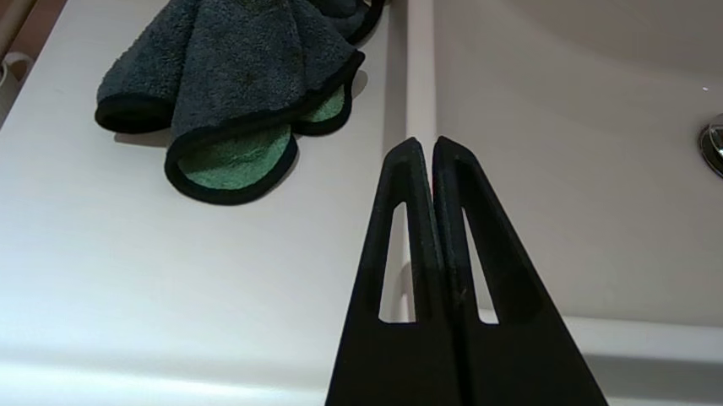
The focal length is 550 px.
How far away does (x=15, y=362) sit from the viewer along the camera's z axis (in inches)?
10.14

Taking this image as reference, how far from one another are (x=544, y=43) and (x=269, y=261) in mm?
319

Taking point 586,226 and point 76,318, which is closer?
point 76,318

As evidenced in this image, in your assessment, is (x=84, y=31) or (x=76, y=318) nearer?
(x=76, y=318)

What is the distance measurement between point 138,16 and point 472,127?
9.96 inches

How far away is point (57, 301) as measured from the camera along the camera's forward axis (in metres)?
0.278

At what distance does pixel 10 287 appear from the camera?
279mm

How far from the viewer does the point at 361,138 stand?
35.1cm

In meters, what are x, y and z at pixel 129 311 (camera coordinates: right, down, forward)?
(-0.115, 0.053, 0.279)

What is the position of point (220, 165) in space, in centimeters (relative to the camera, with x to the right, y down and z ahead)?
(-8.1, -2.2, 32.0)

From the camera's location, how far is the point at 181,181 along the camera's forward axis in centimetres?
31.5

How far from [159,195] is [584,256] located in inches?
10.44

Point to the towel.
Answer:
(242, 48)

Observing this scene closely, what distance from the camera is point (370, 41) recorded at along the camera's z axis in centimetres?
39.1

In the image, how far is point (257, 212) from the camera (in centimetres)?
31.9

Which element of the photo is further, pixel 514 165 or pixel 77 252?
pixel 514 165

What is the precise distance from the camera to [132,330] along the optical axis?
0.273 metres

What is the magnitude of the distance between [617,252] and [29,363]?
339 millimetres
